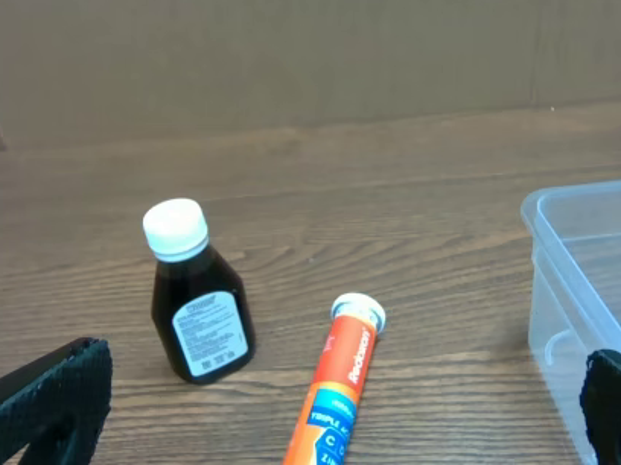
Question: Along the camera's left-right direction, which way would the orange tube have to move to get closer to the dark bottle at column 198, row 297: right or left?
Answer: left

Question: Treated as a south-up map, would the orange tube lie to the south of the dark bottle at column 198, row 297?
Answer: no

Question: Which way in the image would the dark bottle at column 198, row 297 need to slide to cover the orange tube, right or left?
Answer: right

